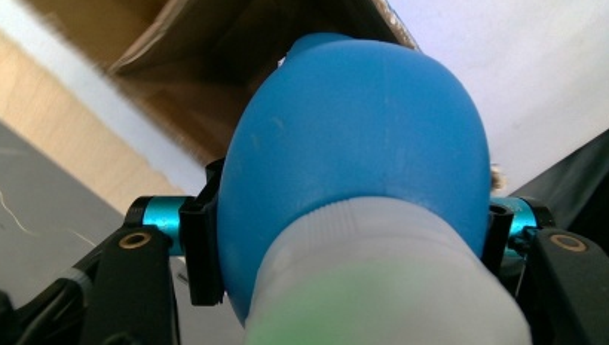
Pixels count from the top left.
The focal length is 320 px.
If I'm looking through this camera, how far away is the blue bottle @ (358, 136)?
3.1 inches.
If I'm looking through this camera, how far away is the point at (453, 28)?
10.6 inches.
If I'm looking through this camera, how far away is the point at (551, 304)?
2.7 inches.
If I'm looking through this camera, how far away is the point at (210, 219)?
3.8 inches.
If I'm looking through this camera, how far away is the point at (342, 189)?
3.0 inches.
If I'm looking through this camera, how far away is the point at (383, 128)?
3.1 inches.
